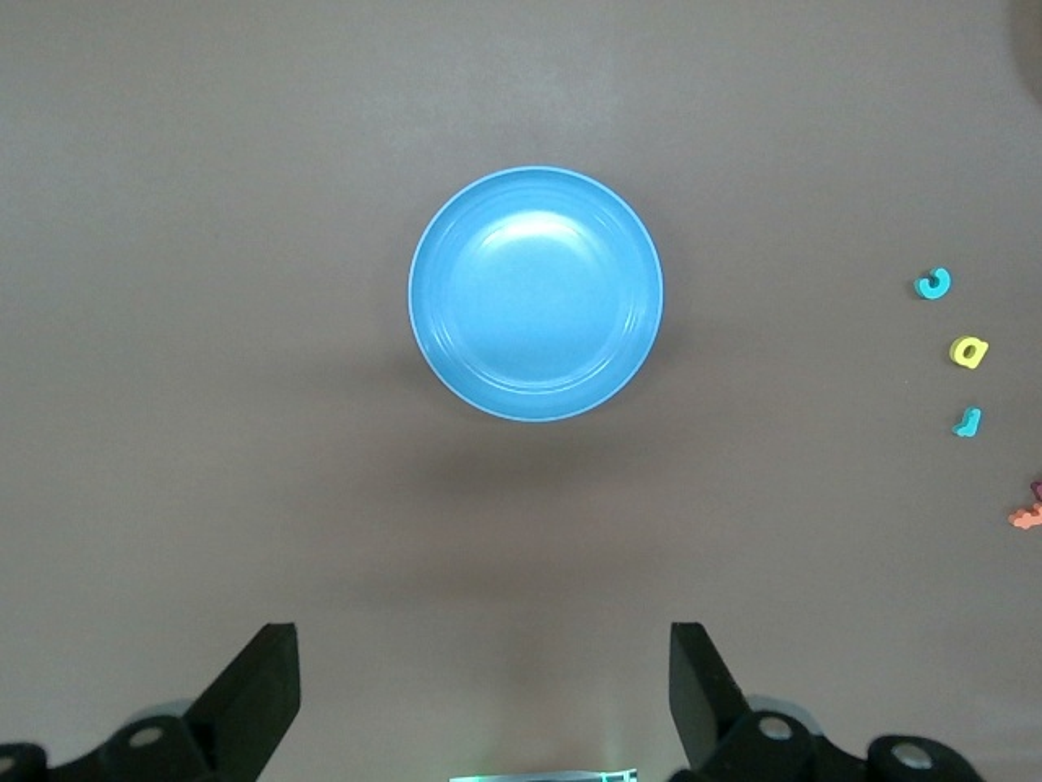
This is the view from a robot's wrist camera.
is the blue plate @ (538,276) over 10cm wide yes
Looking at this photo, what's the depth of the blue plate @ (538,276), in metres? 0.50m
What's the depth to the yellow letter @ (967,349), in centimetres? 53cm
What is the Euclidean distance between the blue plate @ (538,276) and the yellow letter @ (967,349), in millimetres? 371mm
